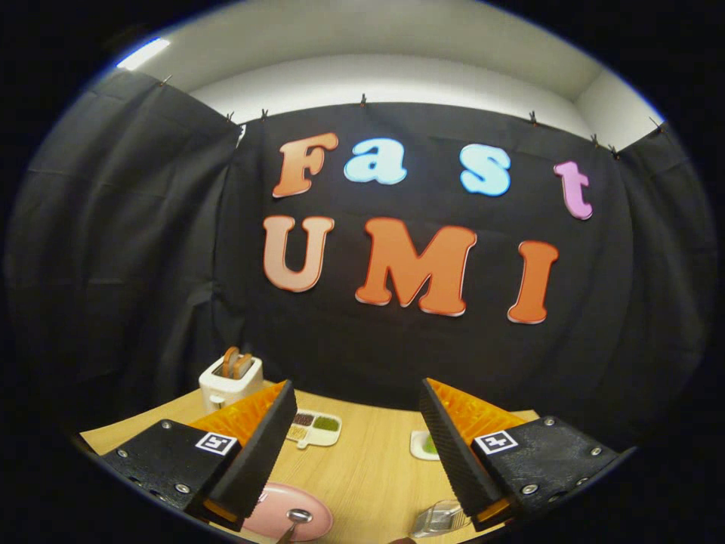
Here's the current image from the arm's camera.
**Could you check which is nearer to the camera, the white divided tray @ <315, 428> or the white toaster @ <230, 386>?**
white toaster

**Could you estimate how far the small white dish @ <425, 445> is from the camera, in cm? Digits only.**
47.1

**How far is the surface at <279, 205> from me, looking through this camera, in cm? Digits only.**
96.2

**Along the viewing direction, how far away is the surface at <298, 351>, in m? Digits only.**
0.890

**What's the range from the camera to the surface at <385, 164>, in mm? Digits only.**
847

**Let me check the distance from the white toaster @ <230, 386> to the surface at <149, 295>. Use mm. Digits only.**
664

